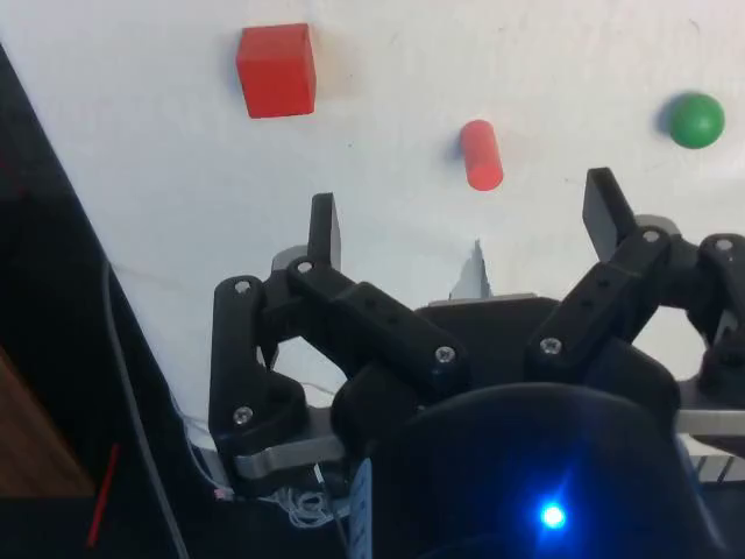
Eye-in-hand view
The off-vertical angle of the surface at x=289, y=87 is 86°.
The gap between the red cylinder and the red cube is 129 millimetres.
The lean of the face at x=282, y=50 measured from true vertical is 3°.
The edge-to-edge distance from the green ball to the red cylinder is 142 millimetres.
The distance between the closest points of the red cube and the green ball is 289 millimetres.
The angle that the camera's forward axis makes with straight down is 46°.
